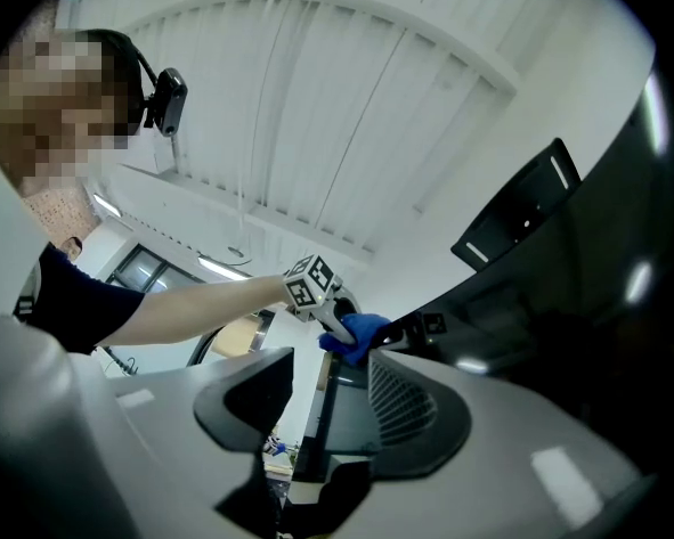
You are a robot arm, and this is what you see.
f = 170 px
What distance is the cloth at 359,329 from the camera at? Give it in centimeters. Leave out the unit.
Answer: 33.5
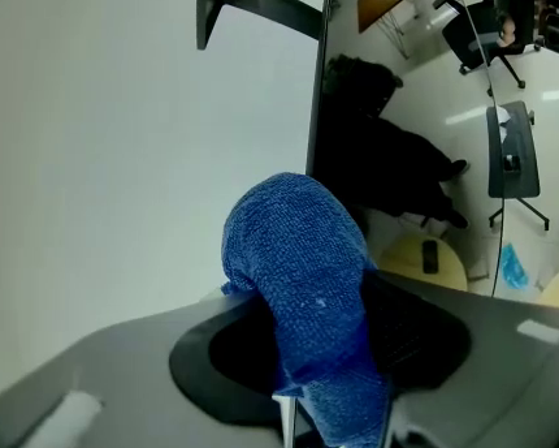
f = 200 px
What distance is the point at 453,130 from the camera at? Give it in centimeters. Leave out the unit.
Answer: 107.3
